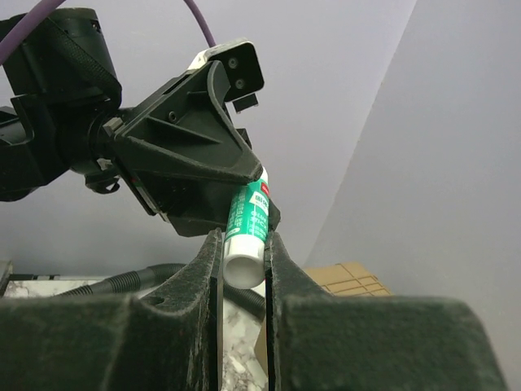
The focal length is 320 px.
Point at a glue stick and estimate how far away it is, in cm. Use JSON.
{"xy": [247, 232], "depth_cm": 12.8}
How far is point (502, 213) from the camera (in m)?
0.525
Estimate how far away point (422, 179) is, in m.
0.660
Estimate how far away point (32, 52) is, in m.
0.209
